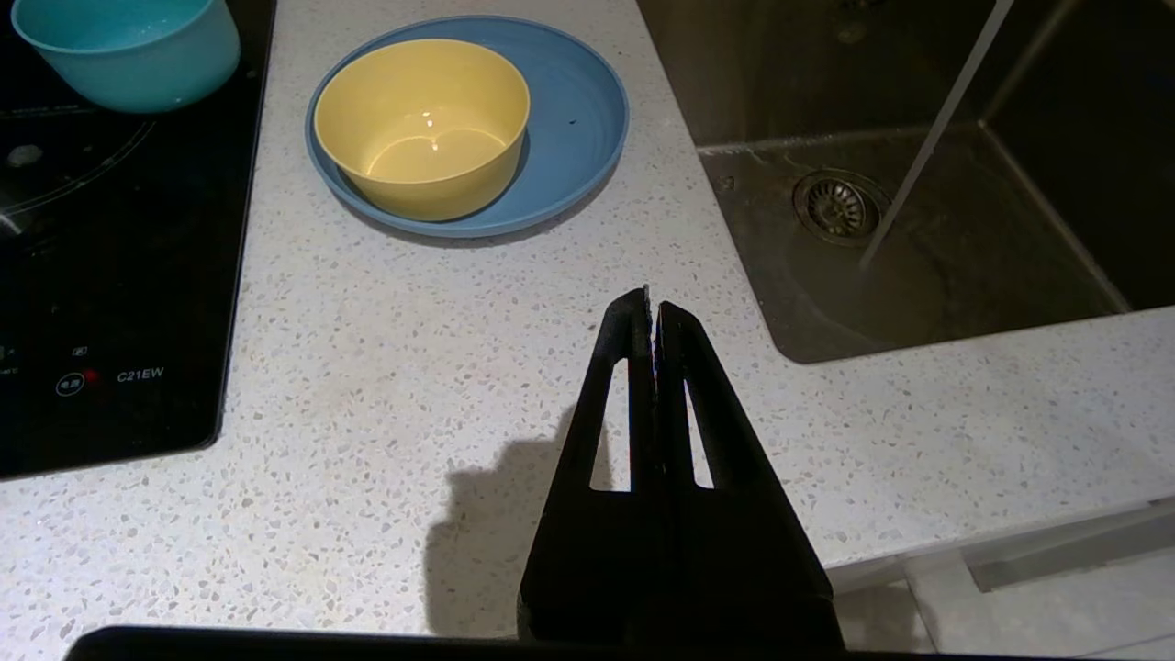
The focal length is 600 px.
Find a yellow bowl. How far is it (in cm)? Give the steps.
Pixel: (422, 111)
Edge pixels: (317, 104), (520, 148)
Apparent span = √((520 − 317)² + (148 − 104)²) = 208 px
True span ≈ 12.2 cm
Depth = focal length × true span ÷ apparent span = 600 × 12.2 ÷ 208 = 35.2 cm
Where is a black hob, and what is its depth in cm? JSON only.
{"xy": [124, 184], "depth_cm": 35.1}
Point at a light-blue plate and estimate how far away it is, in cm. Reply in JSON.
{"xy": [576, 127], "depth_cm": 38.1}
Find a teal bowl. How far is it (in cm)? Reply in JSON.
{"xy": [144, 53], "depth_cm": 33.6}
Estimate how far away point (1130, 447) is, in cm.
29.6
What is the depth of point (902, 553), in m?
0.265
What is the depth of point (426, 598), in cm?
24.8
